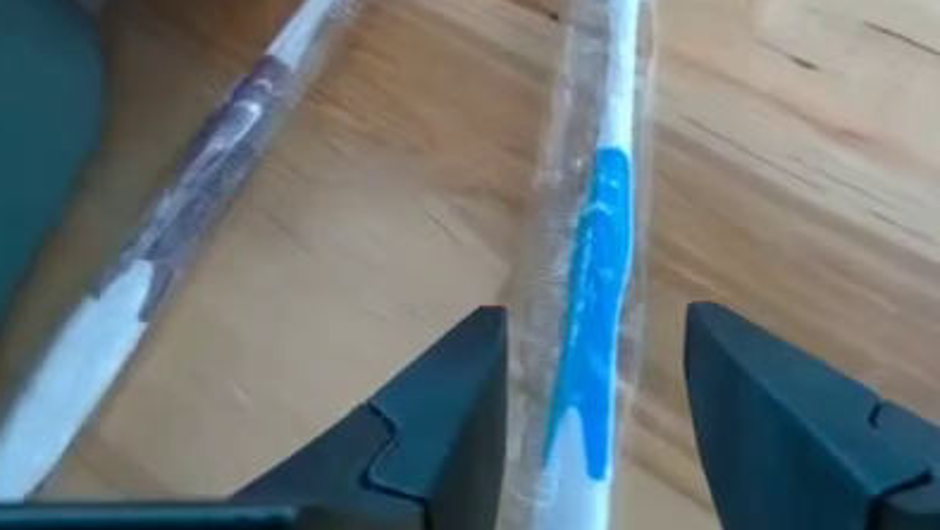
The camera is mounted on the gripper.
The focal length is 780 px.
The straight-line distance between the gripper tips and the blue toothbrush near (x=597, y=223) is 4.1 cm.
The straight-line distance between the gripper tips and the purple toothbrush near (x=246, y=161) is 9.5 cm.
